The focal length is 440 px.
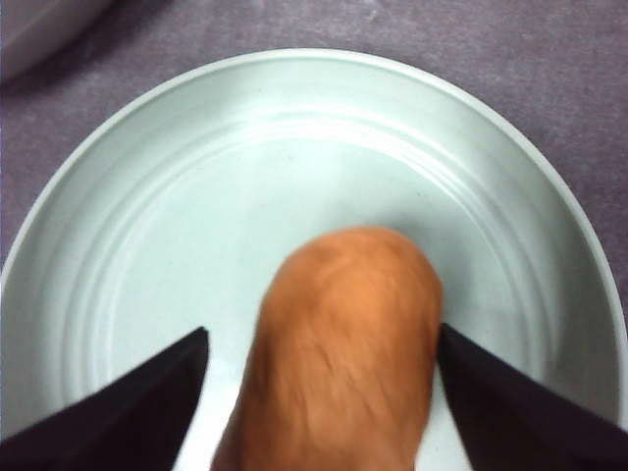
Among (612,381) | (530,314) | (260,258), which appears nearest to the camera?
(612,381)

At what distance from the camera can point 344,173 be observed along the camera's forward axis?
0.552 ft

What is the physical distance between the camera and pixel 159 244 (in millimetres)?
173

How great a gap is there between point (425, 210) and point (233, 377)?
0.093m

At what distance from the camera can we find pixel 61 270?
0.164 metres

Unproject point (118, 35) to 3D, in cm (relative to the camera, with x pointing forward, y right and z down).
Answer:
(20.1, -9.2, -8.9)

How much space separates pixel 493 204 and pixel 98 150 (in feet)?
0.459

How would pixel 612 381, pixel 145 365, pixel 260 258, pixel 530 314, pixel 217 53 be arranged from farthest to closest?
1. pixel 217 53
2. pixel 260 258
3. pixel 530 314
4. pixel 612 381
5. pixel 145 365

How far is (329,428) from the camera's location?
0.096m

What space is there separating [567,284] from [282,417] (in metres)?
0.095

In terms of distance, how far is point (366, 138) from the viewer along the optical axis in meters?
0.166

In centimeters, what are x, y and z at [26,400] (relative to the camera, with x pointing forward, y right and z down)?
(15.2, -10.1, 5.7)

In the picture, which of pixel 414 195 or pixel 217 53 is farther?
pixel 217 53

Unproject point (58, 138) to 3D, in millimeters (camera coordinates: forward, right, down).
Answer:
(194, -115, -42)

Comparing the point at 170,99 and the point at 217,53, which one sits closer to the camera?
the point at 170,99

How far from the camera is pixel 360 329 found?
10.3 centimetres

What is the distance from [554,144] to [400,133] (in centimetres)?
5.7

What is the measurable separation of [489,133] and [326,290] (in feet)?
0.260

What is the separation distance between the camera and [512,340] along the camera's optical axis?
14.8cm

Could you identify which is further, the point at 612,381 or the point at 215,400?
the point at 215,400

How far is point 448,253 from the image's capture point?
0.515 ft

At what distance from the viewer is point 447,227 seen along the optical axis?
0.158m

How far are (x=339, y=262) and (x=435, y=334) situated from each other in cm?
3.1
